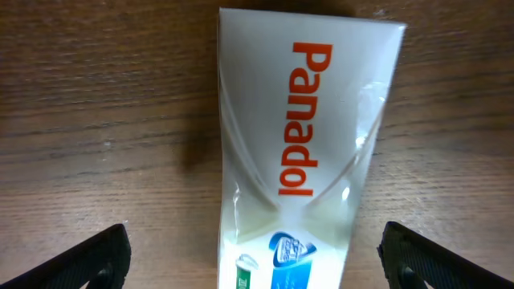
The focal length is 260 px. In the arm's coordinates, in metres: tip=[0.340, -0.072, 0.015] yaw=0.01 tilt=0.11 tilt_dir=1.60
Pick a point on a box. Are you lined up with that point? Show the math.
Box: at (309, 136)
Spot straight below the gripper: (255, 237)
Gap right in the picture ≈ 0.016 m
Gap up in the picture ≈ 0.040 m
Picture right, in the arm's axes = (cos(yaw), sin(yaw)) = (cos(0.01), sin(0.01)) = (1.000, 0.010)
Picture up, in the arm's axes = (-sin(yaw), cos(yaw)) = (-0.010, 1.000)
Move = gap right × picture right + gap up × picture up = 0.016 × (1.000, 0.010) + 0.040 × (-0.010, 1.000) = (0.016, 0.040) m
Target = tip + move = (0.340, -0.072) + (0.016, 0.040) = (0.356, -0.032) m
Length of the move = √(0.016² + 0.040²) = 0.043 m
Lined up (within 0.02 m)? 0.043 ≥ 0.02, so no
